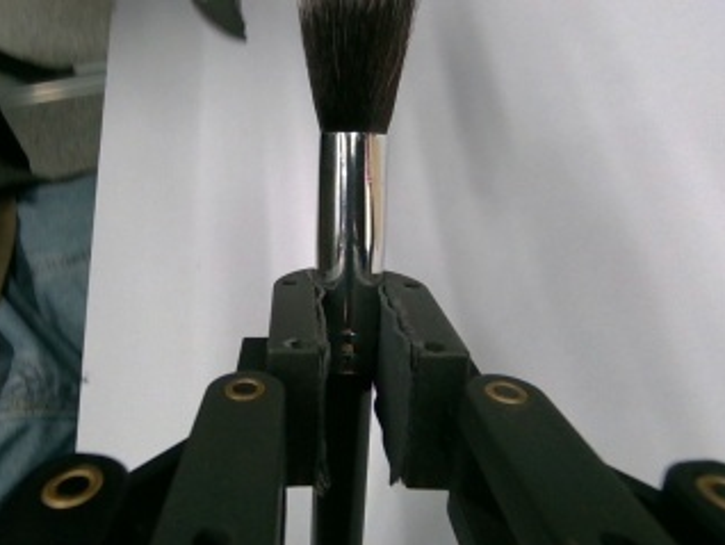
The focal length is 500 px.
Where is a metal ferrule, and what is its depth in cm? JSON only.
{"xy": [352, 151], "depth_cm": 8.9}
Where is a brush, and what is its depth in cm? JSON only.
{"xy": [354, 28], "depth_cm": 8.1}
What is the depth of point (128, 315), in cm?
18.9
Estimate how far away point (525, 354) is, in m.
0.165
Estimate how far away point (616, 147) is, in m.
0.194
